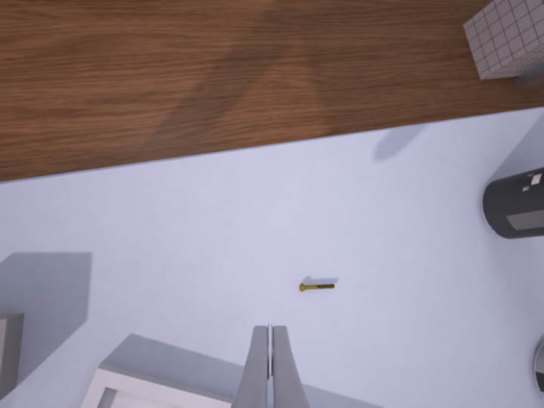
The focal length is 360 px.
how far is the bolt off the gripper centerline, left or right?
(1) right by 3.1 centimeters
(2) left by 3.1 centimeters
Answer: (1) right by 3.1 centimeters
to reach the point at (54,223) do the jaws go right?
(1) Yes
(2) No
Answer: (2) No
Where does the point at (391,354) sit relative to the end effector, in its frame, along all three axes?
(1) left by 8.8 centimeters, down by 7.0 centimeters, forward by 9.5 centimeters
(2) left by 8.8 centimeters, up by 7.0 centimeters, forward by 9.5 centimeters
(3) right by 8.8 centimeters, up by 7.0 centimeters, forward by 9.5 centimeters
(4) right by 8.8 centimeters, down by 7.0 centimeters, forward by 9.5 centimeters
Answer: (4) right by 8.8 centimeters, down by 7.0 centimeters, forward by 9.5 centimeters
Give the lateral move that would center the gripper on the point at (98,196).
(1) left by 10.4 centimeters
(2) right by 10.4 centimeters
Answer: (1) left by 10.4 centimeters
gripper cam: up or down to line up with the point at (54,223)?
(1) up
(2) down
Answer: (1) up
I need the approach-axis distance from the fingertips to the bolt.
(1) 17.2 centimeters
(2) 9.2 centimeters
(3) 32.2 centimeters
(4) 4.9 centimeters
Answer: (2) 9.2 centimeters
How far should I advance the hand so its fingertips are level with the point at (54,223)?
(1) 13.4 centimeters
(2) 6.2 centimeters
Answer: (2) 6.2 centimeters
